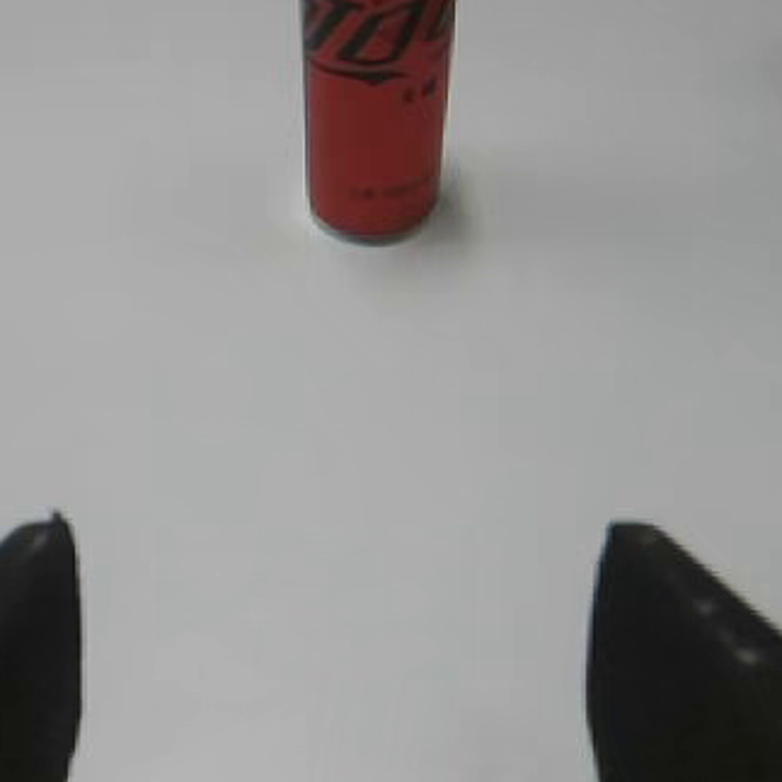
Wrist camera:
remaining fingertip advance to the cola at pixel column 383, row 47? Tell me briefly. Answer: About 30.2 cm.
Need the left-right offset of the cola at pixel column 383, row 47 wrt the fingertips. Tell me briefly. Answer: Best guess: 2.0 cm to the right.
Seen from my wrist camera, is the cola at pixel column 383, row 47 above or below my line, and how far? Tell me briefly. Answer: 1.2 cm up relative to the gripper axis.
